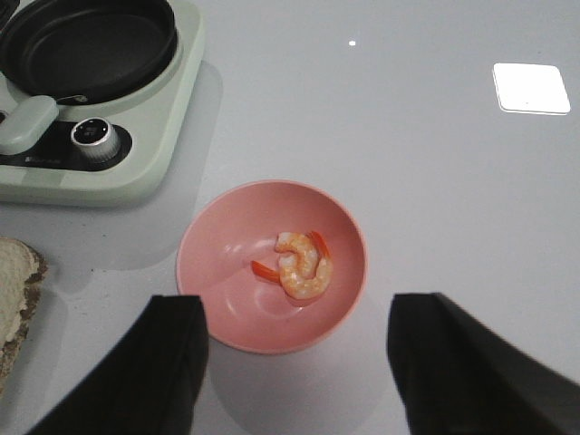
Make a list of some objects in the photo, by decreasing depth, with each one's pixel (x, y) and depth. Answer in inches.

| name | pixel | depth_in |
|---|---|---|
| black frying pan | [69, 52] | 17.5 |
| light green portable stove | [77, 134] | 13.9 |
| orange shrimp | [298, 286] | 13.7 |
| pink plate | [246, 312] | 13.5 |

